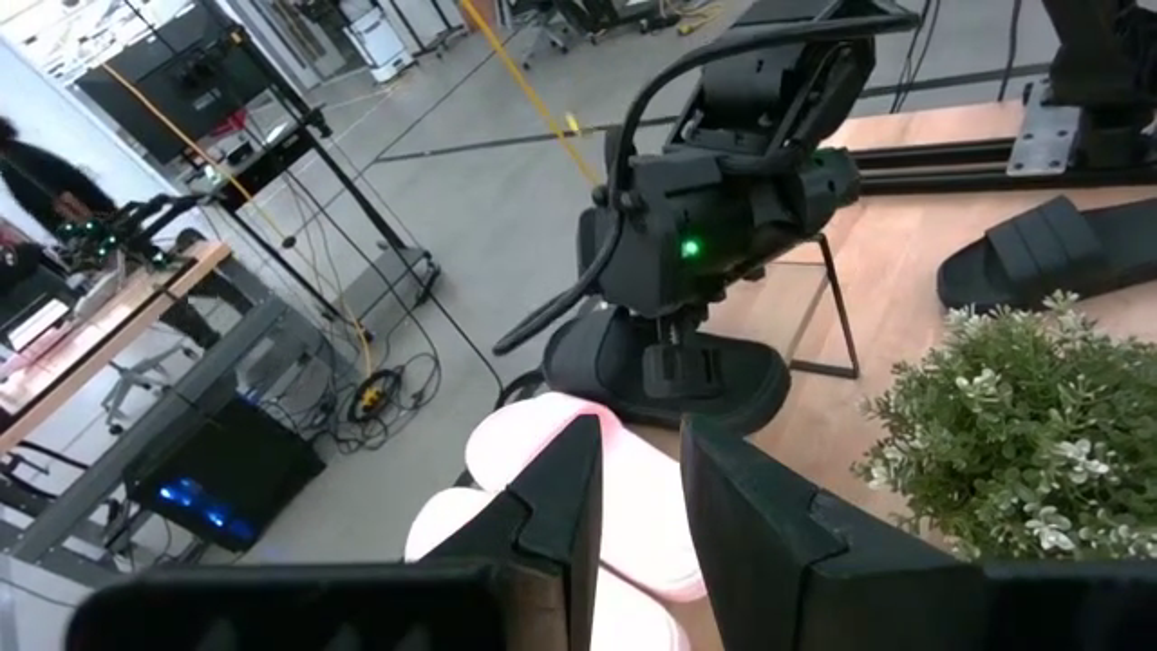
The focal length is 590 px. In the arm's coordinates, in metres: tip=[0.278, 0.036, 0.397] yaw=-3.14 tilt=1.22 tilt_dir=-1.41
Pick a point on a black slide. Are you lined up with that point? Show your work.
Black slide: pixel (752, 384)
Spot straight below the gripper: below the picture
Error right in the picture ≈ 0.013 m
Error up in the picture ≈ 0.204 m
Picture right, in the arm's axes = (cos(yaw), sin(yaw)) = (cos(-3.14), sin(-3.14)) = (-1.000, -0.002)
Picture up, in the arm's axes = (-sin(yaw), cos(yaw)) = (0.002, -1.000)
Move = error right · picture right + error up · picture up = 0.013 · (-1.000, -0.002) + 0.204 · (0.002, -1.000) = (-0.013, -0.204) m
Target = tip + move = (0.278, 0.036) + (-0.013, -0.204) = (0.265, -0.168) m
Distance to move = √((-0.013)² + (-0.204)²) = 0.204 m
Lined up (within 0.02 m)? 0.204 ≥ 0.02, so no
